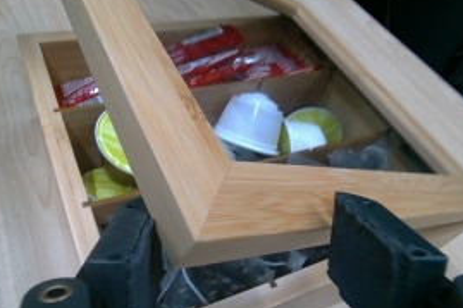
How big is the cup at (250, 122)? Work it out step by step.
Real span: about 4.1 cm
Opposite edges: (220, 119), (279, 125)
Span in pixels = sqrt((279 - 220)^2 + (125 - 119)^2) = 59 px
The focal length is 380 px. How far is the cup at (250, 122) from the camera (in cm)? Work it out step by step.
Distance from the camera = focal length * real span / span in pixels = 380 * 4.1 / 59 = 26.4 cm
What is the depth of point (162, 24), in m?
0.289
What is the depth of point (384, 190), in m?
0.168
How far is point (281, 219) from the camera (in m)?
0.101
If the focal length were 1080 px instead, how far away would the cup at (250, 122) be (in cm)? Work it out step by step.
Distance from the camera = focal length * real span / span in pixels = 1080 * 4.1 / 59 = 75.1 cm
